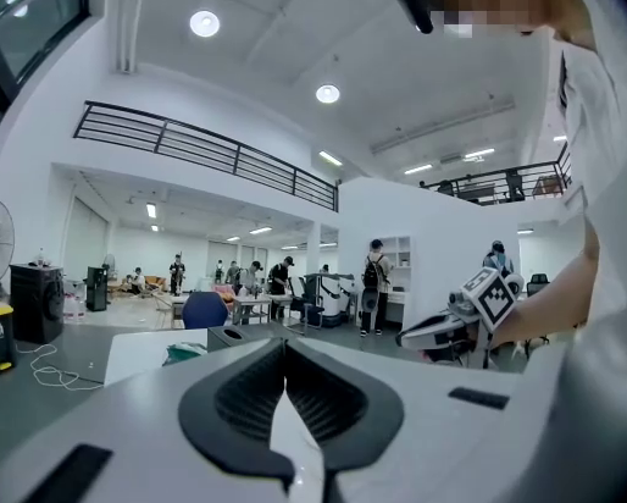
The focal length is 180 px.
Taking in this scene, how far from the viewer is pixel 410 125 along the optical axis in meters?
4.62

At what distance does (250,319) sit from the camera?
11.507 ft

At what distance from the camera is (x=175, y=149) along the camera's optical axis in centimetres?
233.5

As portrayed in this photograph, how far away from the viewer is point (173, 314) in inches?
94.73

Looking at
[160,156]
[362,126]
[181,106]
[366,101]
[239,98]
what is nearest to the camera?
[160,156]

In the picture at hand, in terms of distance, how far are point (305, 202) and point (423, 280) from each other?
9.956 ft

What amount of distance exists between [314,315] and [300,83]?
521.4 cm

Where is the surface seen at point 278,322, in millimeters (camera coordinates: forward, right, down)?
(3527, -672, 1448)

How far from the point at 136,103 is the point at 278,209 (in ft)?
11.45

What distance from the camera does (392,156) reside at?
5.95m

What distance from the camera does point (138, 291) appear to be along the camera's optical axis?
3.90 m

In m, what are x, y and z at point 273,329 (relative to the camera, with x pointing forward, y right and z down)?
(3.135, -0.688, 1.413)

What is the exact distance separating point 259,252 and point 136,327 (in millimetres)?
4292

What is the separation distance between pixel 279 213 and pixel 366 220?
2.02 meters

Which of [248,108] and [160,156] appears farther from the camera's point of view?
[248,108]

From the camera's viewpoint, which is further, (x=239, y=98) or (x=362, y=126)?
(x=362, y=126)

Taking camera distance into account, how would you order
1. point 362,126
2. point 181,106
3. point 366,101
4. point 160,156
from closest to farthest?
1. point 160,156
2. point 181,106
3. point 366,101
4. point 362,126

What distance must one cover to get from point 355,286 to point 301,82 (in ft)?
16.35

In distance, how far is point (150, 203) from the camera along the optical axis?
9.392 feet

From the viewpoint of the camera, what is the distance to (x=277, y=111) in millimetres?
3666

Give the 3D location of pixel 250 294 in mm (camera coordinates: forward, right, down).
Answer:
(3517, -1253, 887)

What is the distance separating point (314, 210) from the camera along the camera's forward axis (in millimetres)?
4461
